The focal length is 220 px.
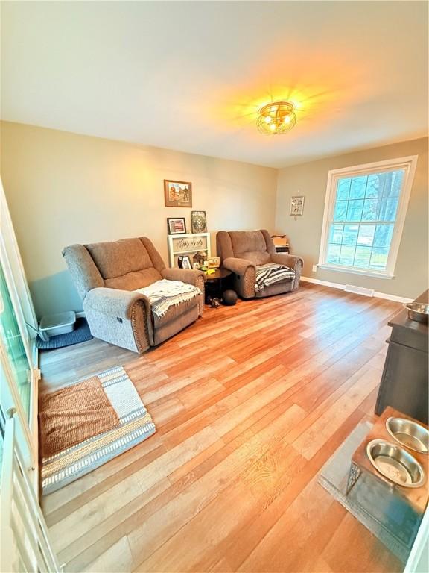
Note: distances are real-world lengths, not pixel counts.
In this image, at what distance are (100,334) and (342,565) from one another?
2291 millimetres

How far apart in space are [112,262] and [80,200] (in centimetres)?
89

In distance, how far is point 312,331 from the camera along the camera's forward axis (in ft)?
8.30

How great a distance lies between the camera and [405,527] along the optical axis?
0.92 metres

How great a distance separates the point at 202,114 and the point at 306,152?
211 cm

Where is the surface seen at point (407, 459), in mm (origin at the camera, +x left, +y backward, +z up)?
(-872, -994, -782)

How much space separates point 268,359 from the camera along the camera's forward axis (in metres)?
2.05

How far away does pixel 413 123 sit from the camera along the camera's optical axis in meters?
2.45

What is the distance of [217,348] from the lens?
2213mm

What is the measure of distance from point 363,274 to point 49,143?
4.69 metres

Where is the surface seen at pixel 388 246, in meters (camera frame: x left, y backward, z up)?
(-2.70, -3.42, 0.62)

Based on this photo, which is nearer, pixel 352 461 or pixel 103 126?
pixel 352 461

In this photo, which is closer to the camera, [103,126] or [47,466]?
[47,466]

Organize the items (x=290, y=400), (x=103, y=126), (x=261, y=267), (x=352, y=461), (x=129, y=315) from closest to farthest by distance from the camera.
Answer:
(x=352, y=461)
(x=290, y=400)
(x=129, y=315)
(x=103, y=126)
(x=261, y=267)

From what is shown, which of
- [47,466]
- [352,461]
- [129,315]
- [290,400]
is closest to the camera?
[352,461]

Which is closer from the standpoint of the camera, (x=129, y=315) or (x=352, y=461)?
(x=352, y=461)

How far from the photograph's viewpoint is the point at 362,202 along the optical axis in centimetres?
363

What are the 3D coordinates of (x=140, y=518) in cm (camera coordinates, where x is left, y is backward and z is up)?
(33, -98, -104)

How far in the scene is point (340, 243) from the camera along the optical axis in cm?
401

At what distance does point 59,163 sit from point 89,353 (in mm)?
2129

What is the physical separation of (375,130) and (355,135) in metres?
0.21

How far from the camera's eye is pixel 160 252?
3441 millimetres

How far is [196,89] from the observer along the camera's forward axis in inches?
69.2
